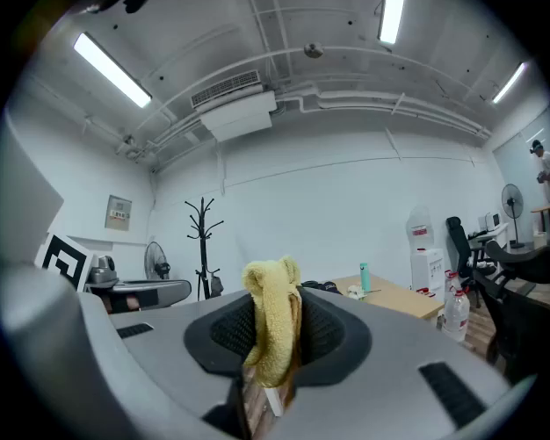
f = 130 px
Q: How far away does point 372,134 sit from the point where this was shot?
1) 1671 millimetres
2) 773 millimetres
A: 1
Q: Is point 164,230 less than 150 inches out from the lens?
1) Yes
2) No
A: 1
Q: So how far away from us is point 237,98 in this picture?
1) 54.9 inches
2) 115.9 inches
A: 1
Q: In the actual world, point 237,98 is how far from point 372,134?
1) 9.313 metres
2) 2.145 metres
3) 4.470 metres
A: 2
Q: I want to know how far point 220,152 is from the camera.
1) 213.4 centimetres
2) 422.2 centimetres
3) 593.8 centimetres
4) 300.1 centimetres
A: 1
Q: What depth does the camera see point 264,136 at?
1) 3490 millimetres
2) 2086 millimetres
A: 2
